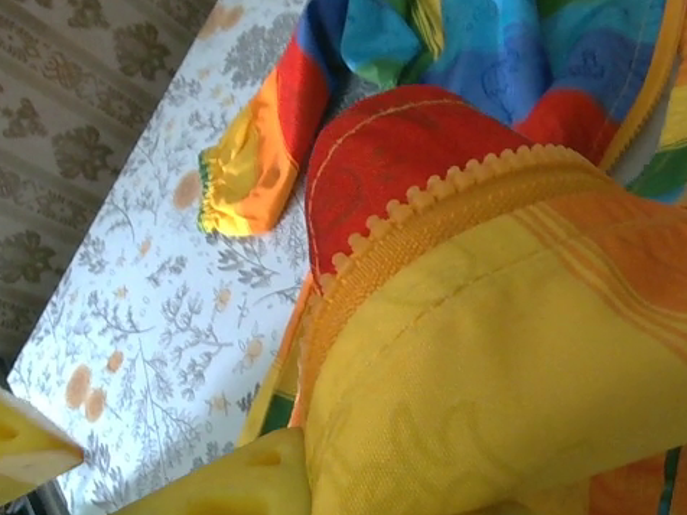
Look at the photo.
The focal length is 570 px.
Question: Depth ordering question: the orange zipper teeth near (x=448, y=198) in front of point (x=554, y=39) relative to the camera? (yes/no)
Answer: yes

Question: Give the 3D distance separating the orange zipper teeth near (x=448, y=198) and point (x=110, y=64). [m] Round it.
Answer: 0.66 meters

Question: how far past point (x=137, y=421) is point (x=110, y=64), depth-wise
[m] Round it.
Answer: 0.21 meters

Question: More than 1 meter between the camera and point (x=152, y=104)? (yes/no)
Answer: no

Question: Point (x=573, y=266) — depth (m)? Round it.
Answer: 0.07 meters

